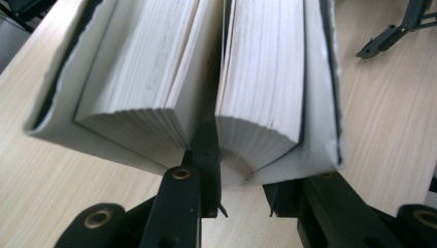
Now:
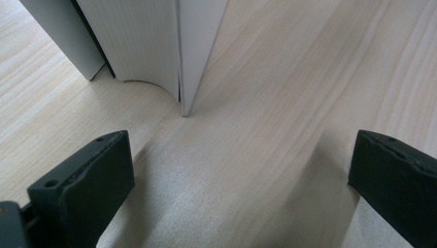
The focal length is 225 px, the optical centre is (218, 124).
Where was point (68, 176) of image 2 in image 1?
on the gripper
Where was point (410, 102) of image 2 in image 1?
[364, 174]
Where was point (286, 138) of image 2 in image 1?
hidden
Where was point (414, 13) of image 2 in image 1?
[368, 106]
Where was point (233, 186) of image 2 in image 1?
[276, 235]
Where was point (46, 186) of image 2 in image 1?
on the gripper
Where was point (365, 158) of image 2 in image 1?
on the gripper
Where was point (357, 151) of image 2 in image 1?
on the gripper
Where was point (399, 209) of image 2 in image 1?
on the gripper
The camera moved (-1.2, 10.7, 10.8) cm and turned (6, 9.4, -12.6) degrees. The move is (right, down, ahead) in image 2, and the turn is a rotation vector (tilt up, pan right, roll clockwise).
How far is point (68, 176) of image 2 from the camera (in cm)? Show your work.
In image 1: it moves with the camera, so can't triangulate
Estimated depth ≈ 5.7 cm
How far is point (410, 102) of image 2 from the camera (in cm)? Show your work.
In image 1: (364, 174)
Lens distortion: small
Without the rotation = (364, 174) rotated by (-6, -9.4, 12.6) degrees = (305, 220)
Parallax in y = 220 - 102 = 118 px
Pixels from centre = 220 - 124 = 96 px
Depth = (focal length · move down - pixels from centre · move ahead) / parallax = (225 · 10.7 - 96 · 10.8) / 118 = (2407.5 - 1036.8) / 118 = 1370.7 / 118 = 11.6 cm
